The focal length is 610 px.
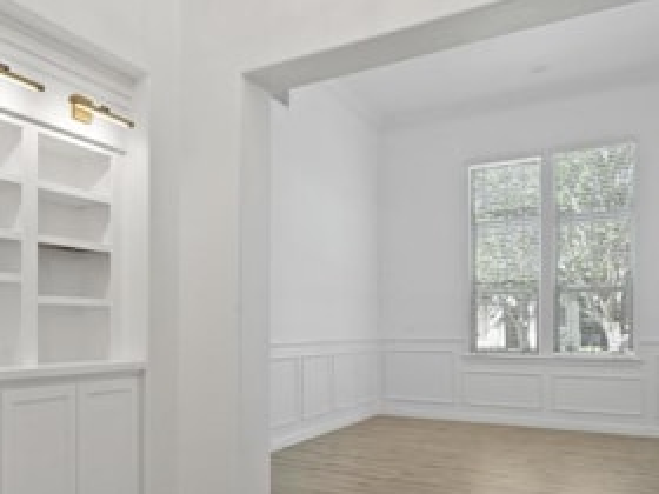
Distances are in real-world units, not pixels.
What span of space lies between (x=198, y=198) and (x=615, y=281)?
553 cm

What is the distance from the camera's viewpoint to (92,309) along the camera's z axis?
10.4 feet

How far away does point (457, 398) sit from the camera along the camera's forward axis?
303 inches

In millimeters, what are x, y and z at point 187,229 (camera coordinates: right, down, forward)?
(-846, -93, 3477)

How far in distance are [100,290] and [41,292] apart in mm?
333

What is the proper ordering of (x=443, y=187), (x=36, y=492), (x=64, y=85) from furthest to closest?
(x=443, y=187), (x=64, y=85), (x=36, y=492)

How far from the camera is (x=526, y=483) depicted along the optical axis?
4589mm

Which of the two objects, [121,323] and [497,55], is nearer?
[121,323]

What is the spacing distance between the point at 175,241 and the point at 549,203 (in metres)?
5.47

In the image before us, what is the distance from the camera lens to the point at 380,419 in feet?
24.7

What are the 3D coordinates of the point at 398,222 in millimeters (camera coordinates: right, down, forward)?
(802, -261, 8368)

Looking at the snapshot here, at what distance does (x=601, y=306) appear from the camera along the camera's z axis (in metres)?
7.45

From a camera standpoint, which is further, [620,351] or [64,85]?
[620,351]

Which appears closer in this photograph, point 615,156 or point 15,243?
point 15,243

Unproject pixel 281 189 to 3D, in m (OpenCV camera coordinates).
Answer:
(-0.53, -0.54, 6.16)

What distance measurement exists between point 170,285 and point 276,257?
105 inches

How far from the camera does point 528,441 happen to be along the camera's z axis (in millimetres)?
6361

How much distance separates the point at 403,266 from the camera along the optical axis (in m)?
8.25

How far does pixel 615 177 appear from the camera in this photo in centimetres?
755

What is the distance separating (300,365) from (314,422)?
67cm

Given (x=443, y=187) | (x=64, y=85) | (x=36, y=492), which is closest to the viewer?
(x=36, y=492)

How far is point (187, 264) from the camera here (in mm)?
3445

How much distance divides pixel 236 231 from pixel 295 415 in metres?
3.14
